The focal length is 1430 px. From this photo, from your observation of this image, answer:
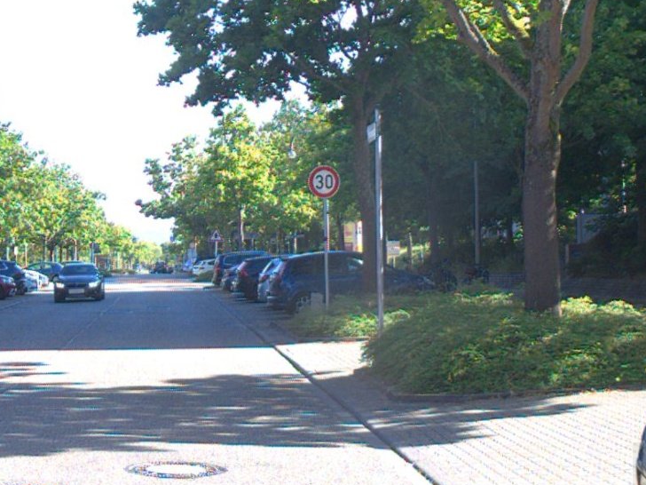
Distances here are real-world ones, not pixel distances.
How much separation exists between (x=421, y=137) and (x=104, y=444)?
82.7ft

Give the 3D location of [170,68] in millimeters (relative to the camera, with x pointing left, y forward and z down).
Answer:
(3057, 28643, -3327)

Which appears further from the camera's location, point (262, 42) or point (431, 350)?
point (262, 42)

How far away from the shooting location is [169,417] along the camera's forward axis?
14.3m

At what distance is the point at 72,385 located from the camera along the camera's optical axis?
17846 mm

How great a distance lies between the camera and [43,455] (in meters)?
11.4

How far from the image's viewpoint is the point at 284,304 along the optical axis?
36135 millimetres

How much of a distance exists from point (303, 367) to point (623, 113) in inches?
580

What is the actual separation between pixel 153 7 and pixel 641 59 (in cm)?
1390

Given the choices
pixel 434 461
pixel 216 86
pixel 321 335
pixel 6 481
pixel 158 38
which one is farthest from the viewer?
pixel 216 86

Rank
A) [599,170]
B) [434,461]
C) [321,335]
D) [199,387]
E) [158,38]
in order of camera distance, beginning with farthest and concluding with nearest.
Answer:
1. [599,170]
2. [158,38]
3. [321,335]
4. [199,387]
5. [434,461]

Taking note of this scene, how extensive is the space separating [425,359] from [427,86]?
17.4 m

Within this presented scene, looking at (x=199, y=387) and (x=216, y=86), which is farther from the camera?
(x=216, y=86)

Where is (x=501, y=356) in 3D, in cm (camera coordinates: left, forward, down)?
(-189, 1552, 116)

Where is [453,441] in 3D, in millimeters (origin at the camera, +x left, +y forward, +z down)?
(-1113, 12431, 1624)

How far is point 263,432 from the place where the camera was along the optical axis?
43.6 feet

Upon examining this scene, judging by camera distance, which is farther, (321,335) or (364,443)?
(321,335)

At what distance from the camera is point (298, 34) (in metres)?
31.4

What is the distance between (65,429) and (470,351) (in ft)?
15.3

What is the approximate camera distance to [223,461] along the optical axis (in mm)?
11136

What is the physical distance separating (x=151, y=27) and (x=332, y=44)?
210 inches

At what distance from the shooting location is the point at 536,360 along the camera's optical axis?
15269mm

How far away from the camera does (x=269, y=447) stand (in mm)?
12031
